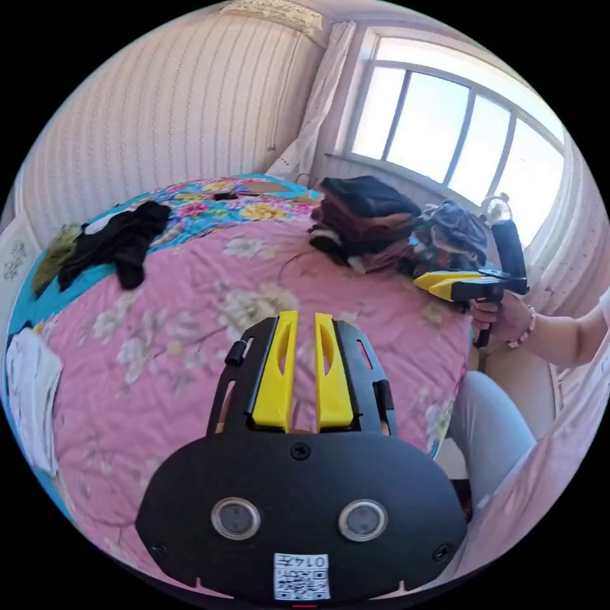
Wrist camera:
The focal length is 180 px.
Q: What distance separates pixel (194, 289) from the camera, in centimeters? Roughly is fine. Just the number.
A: 36
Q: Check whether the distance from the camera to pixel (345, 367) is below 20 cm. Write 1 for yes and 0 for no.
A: 1
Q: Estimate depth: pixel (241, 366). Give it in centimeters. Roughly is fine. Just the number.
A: 8
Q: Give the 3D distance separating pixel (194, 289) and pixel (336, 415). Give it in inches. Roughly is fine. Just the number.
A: 16
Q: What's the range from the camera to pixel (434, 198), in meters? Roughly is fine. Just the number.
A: 1.11
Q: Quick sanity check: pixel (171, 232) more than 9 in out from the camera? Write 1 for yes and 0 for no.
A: 1
